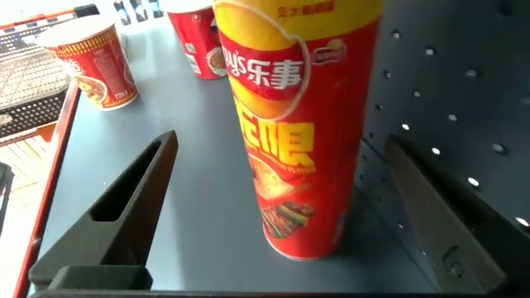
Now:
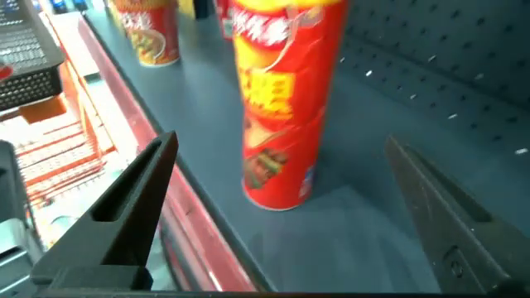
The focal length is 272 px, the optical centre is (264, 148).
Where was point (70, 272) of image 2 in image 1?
on the gripper
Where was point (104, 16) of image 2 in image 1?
hidden
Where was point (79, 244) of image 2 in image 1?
on the gripper
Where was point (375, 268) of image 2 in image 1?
out of view
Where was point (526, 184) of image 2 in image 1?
out of view
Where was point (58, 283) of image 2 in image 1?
on the gripper
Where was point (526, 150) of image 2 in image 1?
out of view
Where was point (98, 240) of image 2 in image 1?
on the gripper
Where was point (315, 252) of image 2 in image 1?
out of view
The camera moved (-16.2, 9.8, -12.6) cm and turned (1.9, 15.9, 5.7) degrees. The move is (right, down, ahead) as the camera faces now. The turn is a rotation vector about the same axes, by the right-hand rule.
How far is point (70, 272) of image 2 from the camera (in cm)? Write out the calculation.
In image 1: it moves with the camera, so can't triangulate
Depth by eye ≈ 6.1 cm
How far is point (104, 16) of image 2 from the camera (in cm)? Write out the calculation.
In image 1: hidden, so can't triangulate
Depth by eye ≈ 58.7 cm
